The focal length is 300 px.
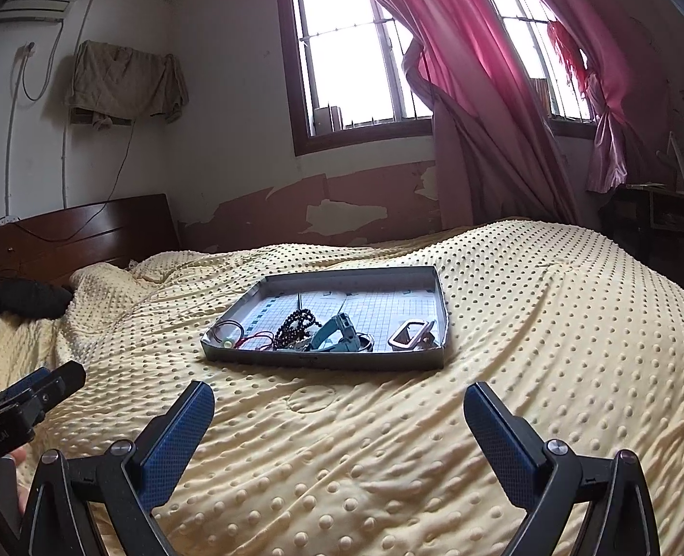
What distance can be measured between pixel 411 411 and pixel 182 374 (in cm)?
29.7

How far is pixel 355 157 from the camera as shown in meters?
1.252

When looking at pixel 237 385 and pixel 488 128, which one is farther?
pixel 488 128

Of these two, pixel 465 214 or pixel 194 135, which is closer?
pixel 465 214

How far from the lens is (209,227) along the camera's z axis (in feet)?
5.069

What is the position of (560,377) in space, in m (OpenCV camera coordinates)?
(0.217, 0.093, 0.223)

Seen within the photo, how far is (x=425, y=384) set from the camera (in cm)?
28.2

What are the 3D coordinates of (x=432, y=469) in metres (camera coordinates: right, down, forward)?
(0.069, 0.143, 0.183)

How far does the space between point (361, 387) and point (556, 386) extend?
0.206 metres

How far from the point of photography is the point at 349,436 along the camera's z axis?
0.756 feet

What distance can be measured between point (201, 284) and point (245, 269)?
0.127 metres

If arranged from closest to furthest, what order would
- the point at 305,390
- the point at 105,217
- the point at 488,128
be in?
1. the point at 305,390
2. the point at 488,128
3. the point at 105,217

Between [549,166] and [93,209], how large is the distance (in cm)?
197.7

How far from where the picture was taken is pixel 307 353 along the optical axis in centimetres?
34.6

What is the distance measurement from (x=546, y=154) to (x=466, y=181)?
362 mm

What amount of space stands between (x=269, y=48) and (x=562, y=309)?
1.665 metres

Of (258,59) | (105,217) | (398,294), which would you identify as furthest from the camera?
(258,59)

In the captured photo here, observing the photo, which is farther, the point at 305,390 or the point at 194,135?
the point at 194,135

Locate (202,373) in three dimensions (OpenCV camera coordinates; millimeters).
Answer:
(-188, 125, 355)

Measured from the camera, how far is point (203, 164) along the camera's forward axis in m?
1.454

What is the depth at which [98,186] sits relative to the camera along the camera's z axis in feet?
3.505

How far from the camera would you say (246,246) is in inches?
59.62

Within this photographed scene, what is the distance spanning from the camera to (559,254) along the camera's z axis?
0.474 m
